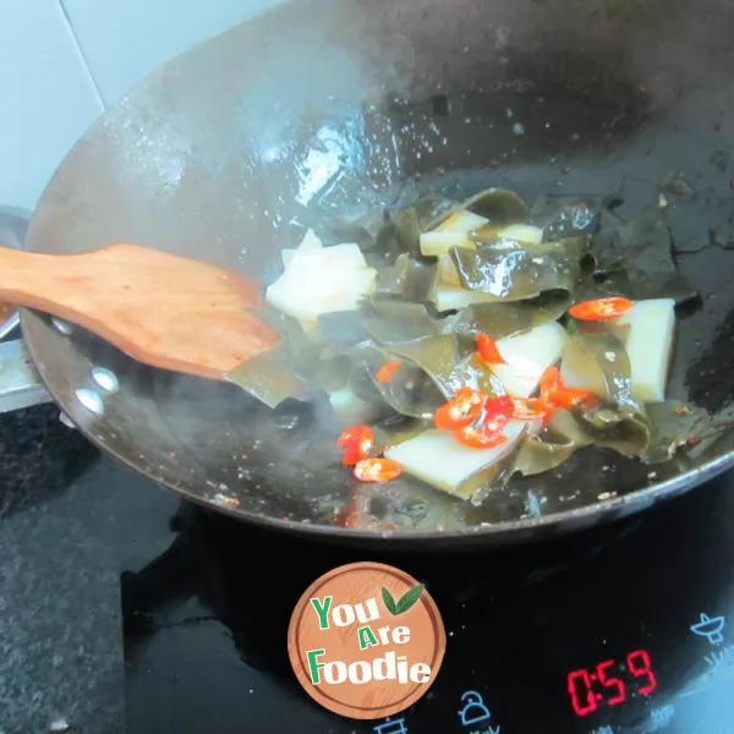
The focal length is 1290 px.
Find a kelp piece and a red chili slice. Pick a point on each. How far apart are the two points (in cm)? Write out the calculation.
Kelp piece: at (612, 388), depth ≈ 50.1 cm
Red chili slice: at (563, 393), depth ≈ 51.1 cm
Gap in the image plane ≈ 1.8 cm
Depth gap = 51.1 − 50.1 = 1.0 cm
Distance = √(gap in the image plane² + depth gap²) = √(1.8² + 1.0²) = 2.1 cm
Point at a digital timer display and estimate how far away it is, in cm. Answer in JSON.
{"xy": [612, 683], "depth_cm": 42.9}
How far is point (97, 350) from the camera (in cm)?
49.6
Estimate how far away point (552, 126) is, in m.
0.581
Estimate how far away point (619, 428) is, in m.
0.494
